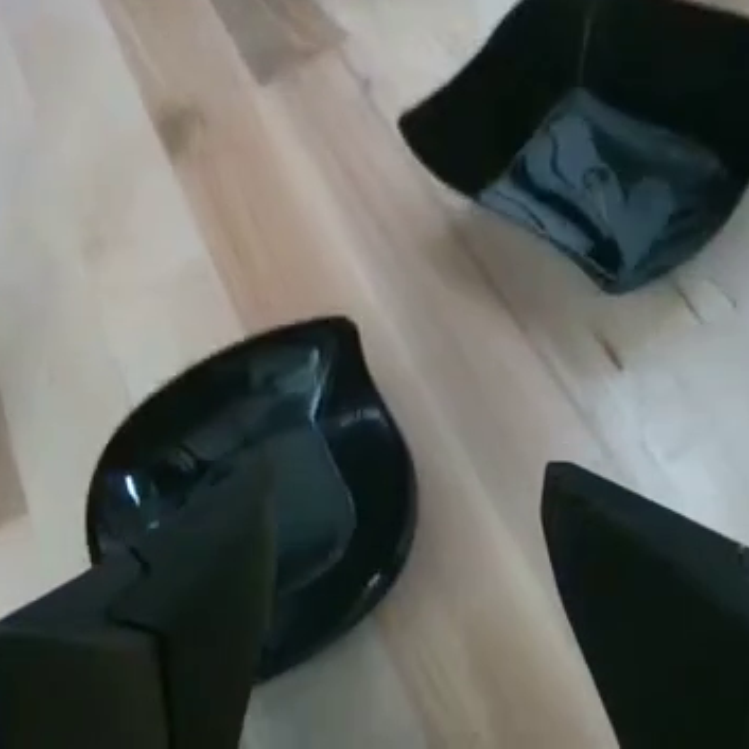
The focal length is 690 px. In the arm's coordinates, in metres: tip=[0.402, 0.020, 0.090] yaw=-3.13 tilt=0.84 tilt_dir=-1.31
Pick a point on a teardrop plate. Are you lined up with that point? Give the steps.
Teardrop plate: at (317, 491)
Going straight down, the gripper lands at: (464, 571)
Error right in the picture ≈ -0.033 m
Error up in the picture ≈ 0.017 m
Picture right, in the arm's axes = (cos(yaw), sin(yaw)) = (cos(-3.13), sin(-3.13)) = (-1.000, -0.012)
Picture up, in the arm's axes = (-sin(yaw), cos(yaw)) = (0.012, -1.000)
Move = error right × picture right + error up × picture up = -0.033 × (-1.000, -0.012) + 0.017 × (0.012, -1.000) = (0.033, -0.017) m
Target = tip + move = (0.402, 0.020) + (0.033, -0.017) = (0.435, 0.003) m
Length of the move = √(0.033² + (-0.017)²) = 0.037 m
Lined up (within 0.02 m)? 0.037 ≥ 0.02, so no
